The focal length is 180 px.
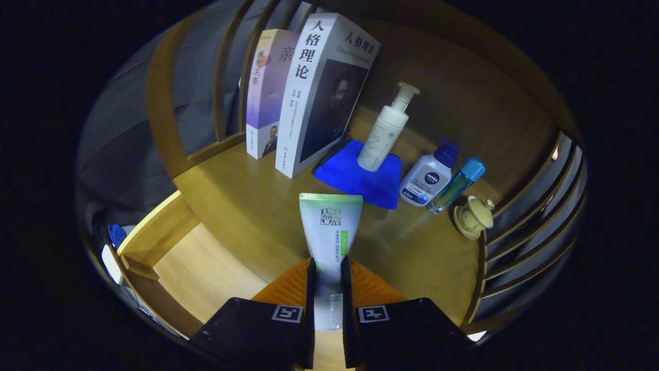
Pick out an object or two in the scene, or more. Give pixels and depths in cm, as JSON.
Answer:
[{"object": "small lidded ceramic jar", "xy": [473, 216], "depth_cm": 22.3}, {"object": "open drawer", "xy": [199, 274], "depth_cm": 19.5}, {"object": "white pump bottle", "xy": [384, 135], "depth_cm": 24.1}, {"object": "blue cloth", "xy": [360, 177], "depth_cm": 26.4}, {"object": "blue pump", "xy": [430, 175], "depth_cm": 22.6}, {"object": "wooden countertop", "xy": [242, 205], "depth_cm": 21.0}]

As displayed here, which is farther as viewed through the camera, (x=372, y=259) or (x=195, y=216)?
(x=195, y=216)

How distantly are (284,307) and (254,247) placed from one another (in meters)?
0.133

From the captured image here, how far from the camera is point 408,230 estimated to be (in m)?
0.238

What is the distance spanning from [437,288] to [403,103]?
304 mm

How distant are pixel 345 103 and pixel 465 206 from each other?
0.294m

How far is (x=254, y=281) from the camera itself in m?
0.222

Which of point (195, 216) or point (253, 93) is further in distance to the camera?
point (195, 216)

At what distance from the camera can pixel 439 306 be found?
0.482ft

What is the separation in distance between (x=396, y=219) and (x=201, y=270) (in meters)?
0.337

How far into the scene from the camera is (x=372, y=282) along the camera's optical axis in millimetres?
93

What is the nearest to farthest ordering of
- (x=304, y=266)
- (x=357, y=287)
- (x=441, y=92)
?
(x=357, y=287) → (x=304, y=266) → (x=441, y=92)

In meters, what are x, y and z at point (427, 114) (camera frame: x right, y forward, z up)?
(0.179, 0.261, 0.151)

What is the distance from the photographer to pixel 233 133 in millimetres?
273

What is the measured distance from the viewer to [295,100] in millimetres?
175

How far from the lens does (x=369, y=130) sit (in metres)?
0.341

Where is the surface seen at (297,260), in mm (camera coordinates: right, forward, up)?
(-36, 176, -95)

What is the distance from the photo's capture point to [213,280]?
0.199 meters
